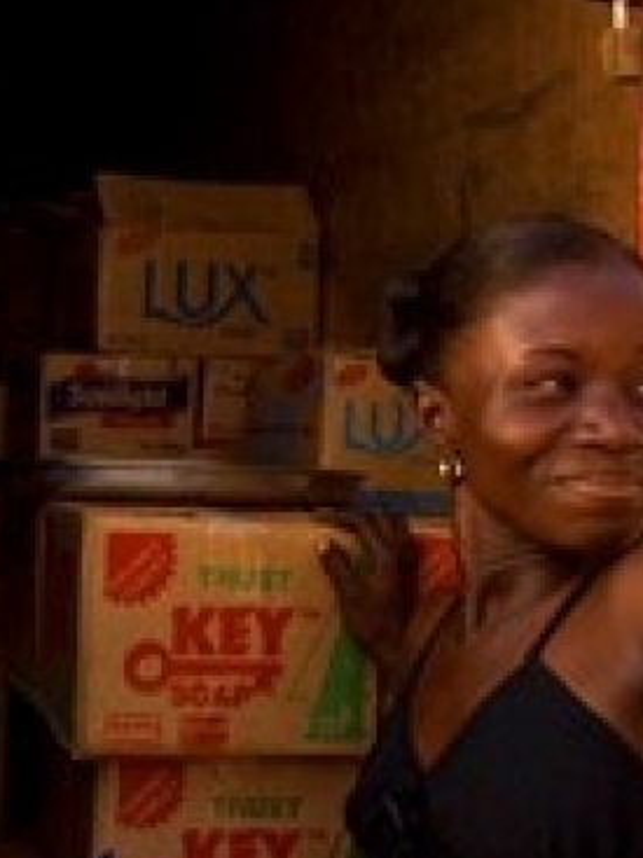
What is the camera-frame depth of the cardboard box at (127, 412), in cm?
390.6
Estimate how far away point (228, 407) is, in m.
3.94
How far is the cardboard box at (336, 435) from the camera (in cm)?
344.3
